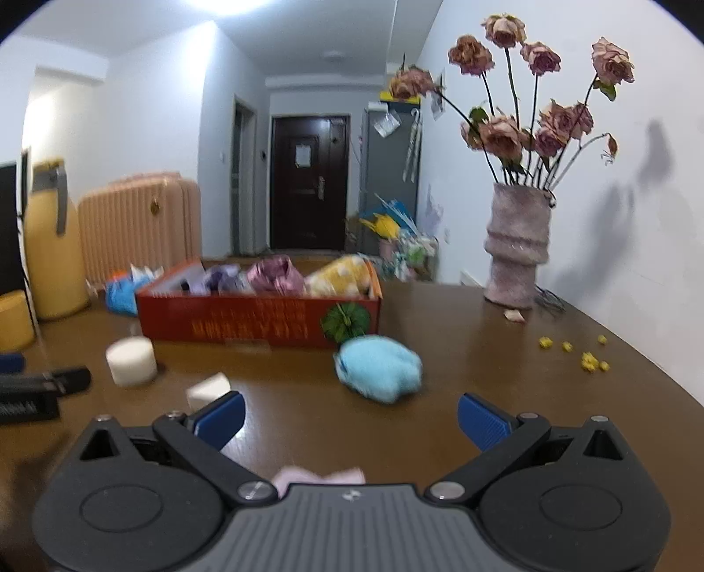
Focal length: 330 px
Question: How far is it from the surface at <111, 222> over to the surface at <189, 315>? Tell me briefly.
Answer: As the crow flies, the surface at <111, 222> to the surface at <189, 315> is 41.7 cm.

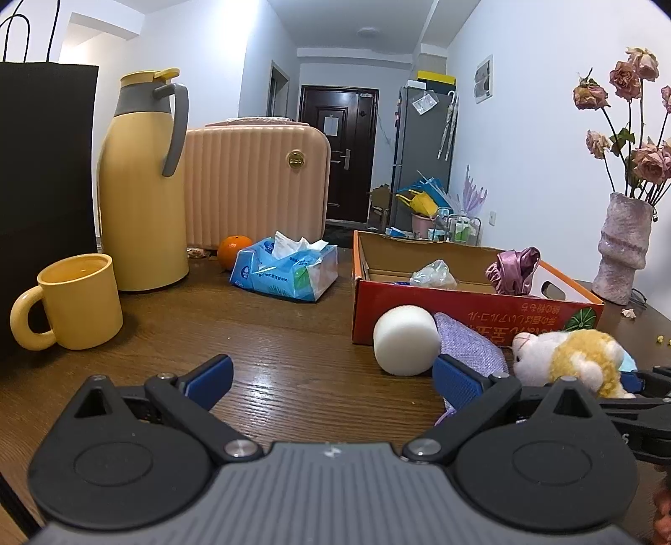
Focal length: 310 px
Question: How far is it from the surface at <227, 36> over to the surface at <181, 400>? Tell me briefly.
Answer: As the crow flies, the surface at <227, 36> to the surface at <181, 400> is 315.9 cm.

